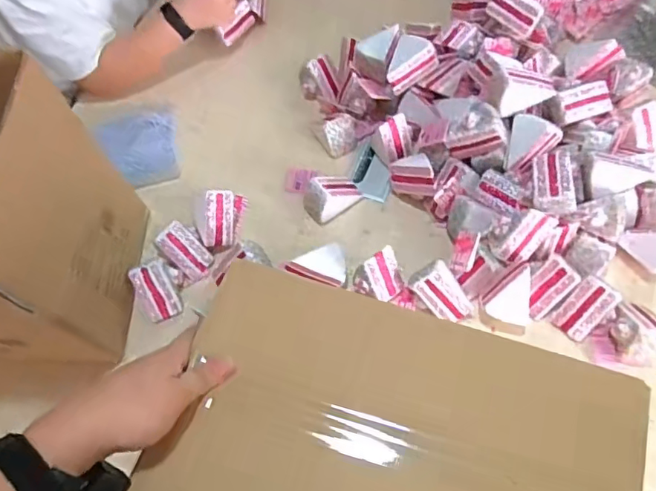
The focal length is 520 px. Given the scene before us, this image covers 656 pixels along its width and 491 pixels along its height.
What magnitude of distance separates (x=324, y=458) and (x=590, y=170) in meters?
0.609

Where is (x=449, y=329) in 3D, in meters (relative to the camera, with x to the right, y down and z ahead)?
(0.120, 0.083, 0.512)

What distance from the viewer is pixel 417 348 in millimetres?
506

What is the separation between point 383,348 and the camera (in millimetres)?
501

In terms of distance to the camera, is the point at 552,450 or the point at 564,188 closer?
the point at 552,450

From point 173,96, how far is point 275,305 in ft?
2.324

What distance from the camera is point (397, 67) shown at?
843 mm

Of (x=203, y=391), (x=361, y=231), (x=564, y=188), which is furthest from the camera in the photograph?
(x=361, y=231)

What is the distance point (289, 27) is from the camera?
1.192 meters

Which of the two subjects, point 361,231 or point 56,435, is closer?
point 56,435

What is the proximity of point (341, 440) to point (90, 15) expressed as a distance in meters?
0.854

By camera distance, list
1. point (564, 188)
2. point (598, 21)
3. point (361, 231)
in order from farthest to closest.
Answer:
point (598, 21), point (361, 231), point (564, 188)

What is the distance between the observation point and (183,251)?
2.688 ft

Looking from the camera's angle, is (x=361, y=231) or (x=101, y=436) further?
(x=361, y=231)

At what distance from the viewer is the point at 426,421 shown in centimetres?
48.9

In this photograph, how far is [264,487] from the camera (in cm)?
44.9

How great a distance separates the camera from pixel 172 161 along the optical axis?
3.123ft

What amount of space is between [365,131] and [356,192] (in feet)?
0.424

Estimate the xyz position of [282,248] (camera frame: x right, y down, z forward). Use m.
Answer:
(-0.073, 0.005, 0.845)

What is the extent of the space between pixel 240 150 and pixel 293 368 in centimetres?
57.2

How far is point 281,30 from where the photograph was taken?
119.8 cm

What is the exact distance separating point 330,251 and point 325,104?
1.065ft

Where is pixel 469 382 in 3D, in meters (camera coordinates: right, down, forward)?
(0.135, 0.131, 0.497)
